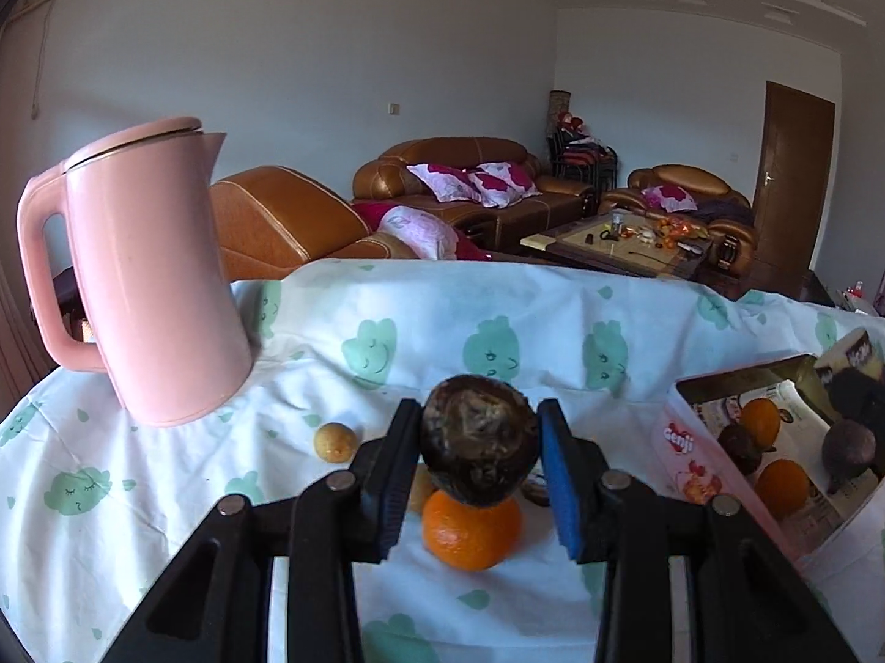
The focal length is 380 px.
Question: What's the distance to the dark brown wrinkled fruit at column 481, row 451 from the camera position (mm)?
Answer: 100 millimetres.

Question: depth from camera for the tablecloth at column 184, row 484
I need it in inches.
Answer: 6.3 inches.

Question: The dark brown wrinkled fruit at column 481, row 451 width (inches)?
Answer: 1.5 inches.

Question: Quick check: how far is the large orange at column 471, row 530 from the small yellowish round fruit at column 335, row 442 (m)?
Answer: 0.099 metres.

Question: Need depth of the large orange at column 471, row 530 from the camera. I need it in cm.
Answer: 14.2 centimetres.

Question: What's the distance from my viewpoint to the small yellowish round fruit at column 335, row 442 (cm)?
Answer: 19.7 centimetres.

